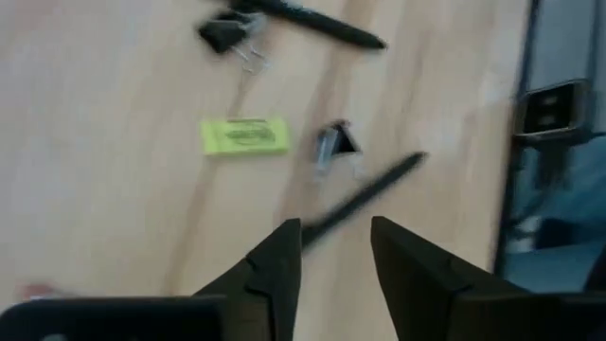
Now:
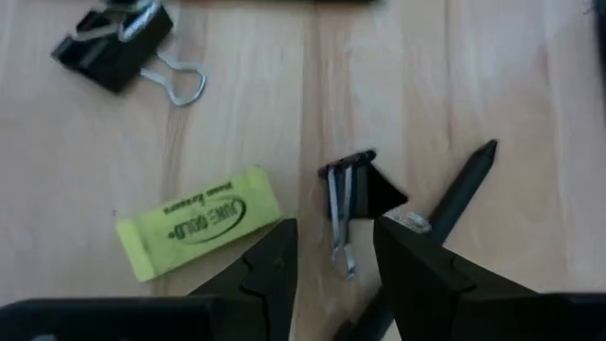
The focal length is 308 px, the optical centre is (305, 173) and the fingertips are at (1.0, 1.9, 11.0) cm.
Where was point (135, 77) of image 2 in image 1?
[232, 50]
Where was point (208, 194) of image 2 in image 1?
[254, 121]
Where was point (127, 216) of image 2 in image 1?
[206, 119]
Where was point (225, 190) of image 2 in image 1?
[263, 123]
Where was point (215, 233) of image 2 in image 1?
[252, 142]
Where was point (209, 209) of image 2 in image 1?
[252, 129]
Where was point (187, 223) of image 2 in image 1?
[239, 131]
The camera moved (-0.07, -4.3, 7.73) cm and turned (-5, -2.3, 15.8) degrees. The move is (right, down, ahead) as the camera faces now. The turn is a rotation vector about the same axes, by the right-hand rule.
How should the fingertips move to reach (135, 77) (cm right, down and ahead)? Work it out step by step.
In image 1: (232, 50)
Lens distortion: small
Corrected for the turn = (232, 50) rotated by (5, 2.3, -15.8) degrees = (207, 43)
Disparity in x = 207 - 135 = 72 px
Pixels from centre = 207 - 305 = -98 px
Depth = (focal length · move right - pixels from centre · move ahead) / disparity = (308 · (-0.07) - (-98) · 7.73) / 72 = (-21.56 - (-757.54)) / 72 = 735.98 / 72 = 10.2 cm
Right of the camera = (x - centre x) · depth / focal length = (135 - 305) · 10.2 / 308 = -5.6 cm
Down from the camera = (y - centre y) · depth / focal length = (77 - 173) · 10.2 / 308 = -3.2 cm
Offset = (right, down, depth) - fingertips = (-5.6, -3.2, 10.2) - (1.0, 1.9, 11.0) = (-6.6, -5.1, -0.8) cm
If I closed now, would that point be between the fingertips? no
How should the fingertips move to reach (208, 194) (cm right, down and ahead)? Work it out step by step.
In image 1: (254, 121)
Lens distortion: small
Corrected for the turn = (254, 121) rotated by (5, 2.3, -15.8) degrees = (250, 108)
Disparity in y = 108 - 194 = -86 px
Pixels from centre = 108 - 173 = -65 px
Depth = (focal length · move down - pixels from centre · move ahead) / disparity = (308 · (-4.3) - (-65) · 7.73) / (-86) = (-1324.4 - (-502.45)) / (-86) = -821.95 / (-86) = 9.6 cm
Right of the camera = (x - centre x) · depth / focal length = (208 - 305) · 9.6 / 308 = -3.0 cm
Down from the camera = (y - centre y) · depth / focal length = (194 - 173) · 9.6 / 308 = 0.7 cm
Offset = (right, down, depth) - fingertips = (-3.0, 0.7, 9.6) - (1.0, 1.9, 11.0) = (-4.0, -1.2, -1.4) cm
If I closed now, would that point be between the fingertips? maybe
